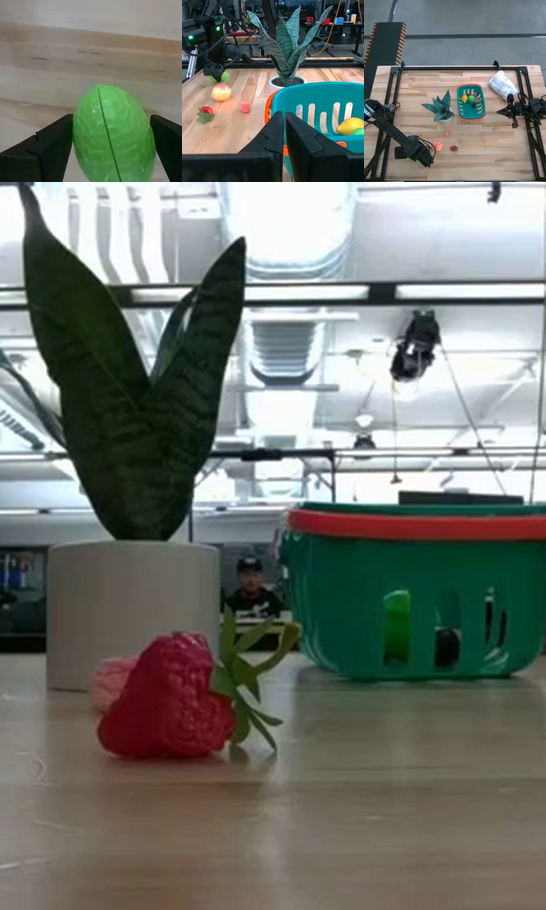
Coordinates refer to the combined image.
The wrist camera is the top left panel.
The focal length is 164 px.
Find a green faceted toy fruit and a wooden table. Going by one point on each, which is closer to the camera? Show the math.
Green faceted toy fruit: pixel (112, 132), depth ~ 7.8 cm
Wooden table: pixel (137, 50), depth ~ 10.2 cm
Depths: 7.8 < 10.2
Answer: green faceted toy fruit
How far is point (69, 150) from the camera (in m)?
0.094
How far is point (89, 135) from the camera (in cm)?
8.1
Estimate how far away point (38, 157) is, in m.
0.057
